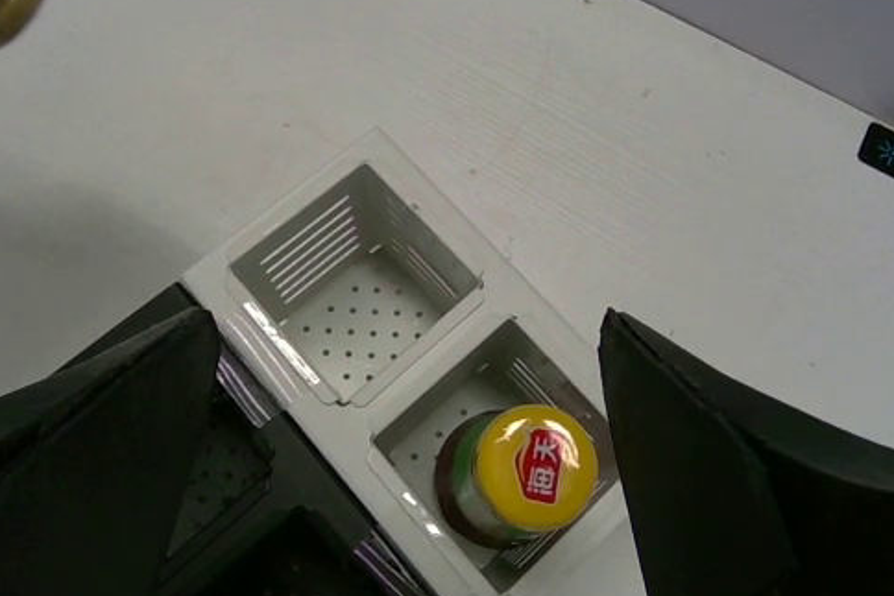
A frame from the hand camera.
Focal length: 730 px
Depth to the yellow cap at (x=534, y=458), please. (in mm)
193 mm.
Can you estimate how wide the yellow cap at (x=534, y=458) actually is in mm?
33 mm.
